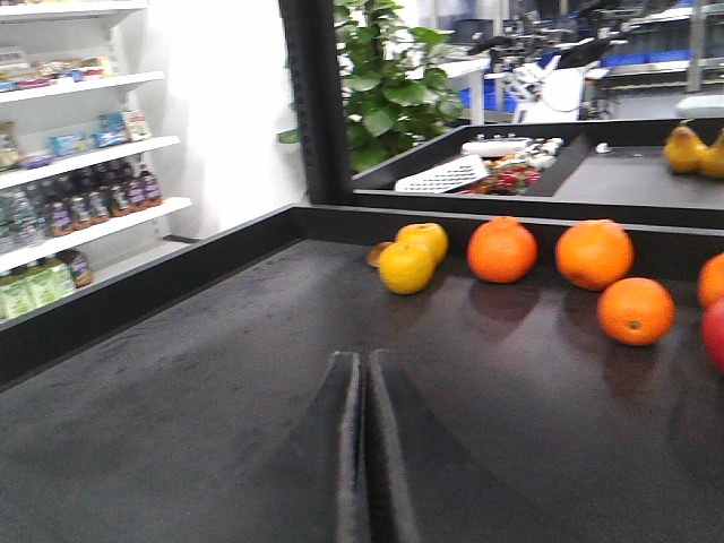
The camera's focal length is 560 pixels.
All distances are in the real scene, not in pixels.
Going straight from the spot at pixel x=473, y=360 to the spot at pixel x=622, y=362 covers 6.3 in.
The spot at pixel x=71, y=180 is at a depth of 101.0 in.
The spot at pixel x=622, y=362 has a depth from the camera of 24.2 in.
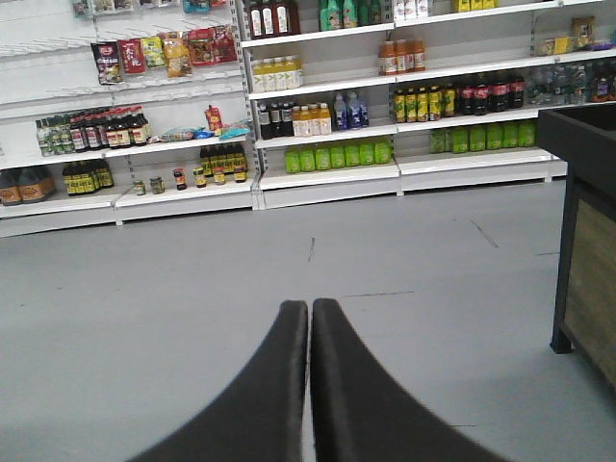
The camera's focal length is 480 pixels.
Going straight from the spot at pixel x=20, y=94 to the spot at pixel x=170, y=65 covers 41.4 in.
The spot at pixel x=480, y=97 is at a depth of 114.8 in.
The spot at pixel x=402, y=82 has a depth from the camera of 121.9 in.
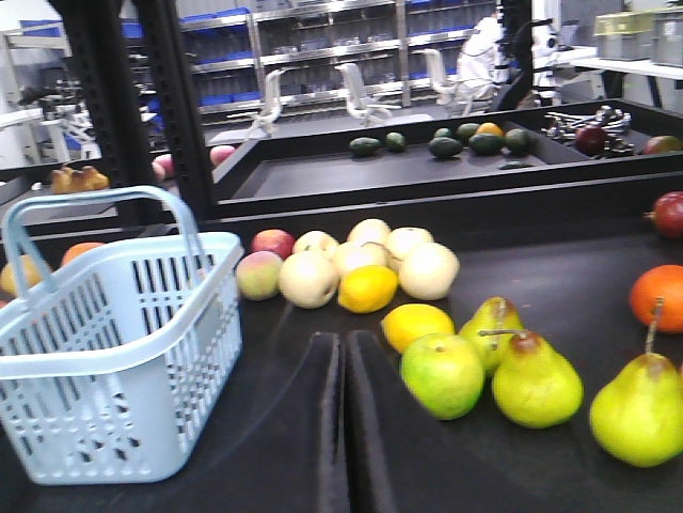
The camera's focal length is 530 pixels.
Going straight from the spot at pixel x=630, y=124 to the spot at pixel x=491, y=385 covers 51.4 in.
The spot at pixel x=314, y=415 is at a depth of 3.2 in.
The spot at pixel x=398, y=127 has a depth from the camera of 67.6 in.
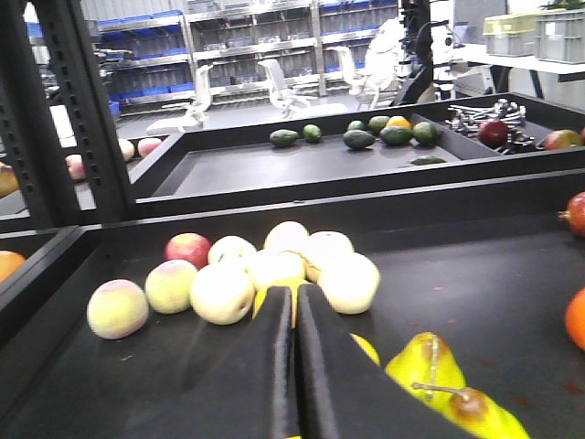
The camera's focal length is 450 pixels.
Going straight from the spot at pixel x=496, y=251 to the spot at pixel x=83, y=270 covers 26.9 in.
The spot at pixel x=540, y=384 is at a depth of 18.0 in.
The spot at pixel x=496, y=251 has a depth from the camera of 28.2 in.
